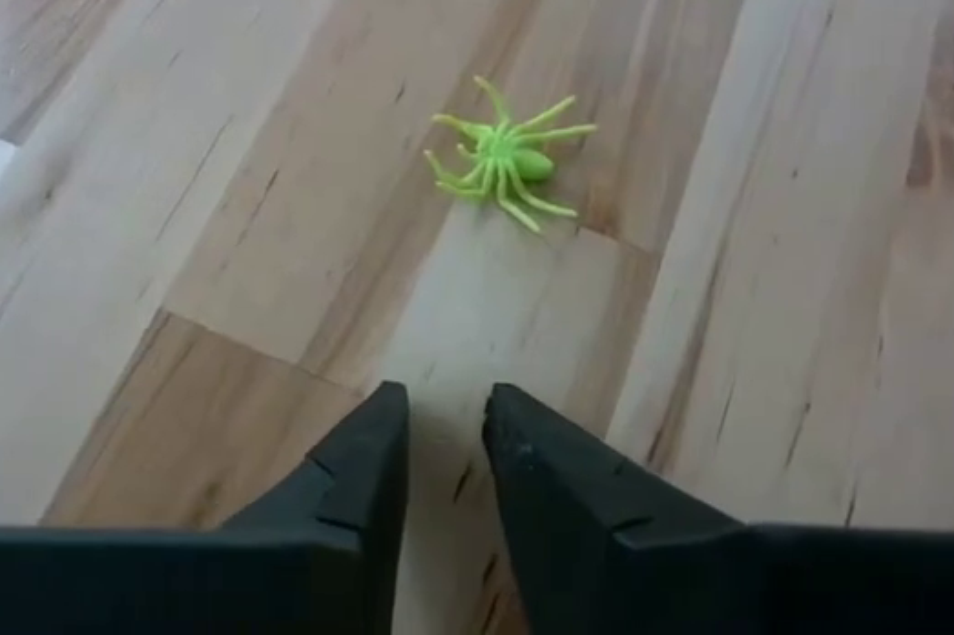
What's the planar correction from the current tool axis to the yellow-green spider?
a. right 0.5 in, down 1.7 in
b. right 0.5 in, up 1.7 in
b.
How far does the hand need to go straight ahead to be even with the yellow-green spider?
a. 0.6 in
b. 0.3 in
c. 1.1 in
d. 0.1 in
c.
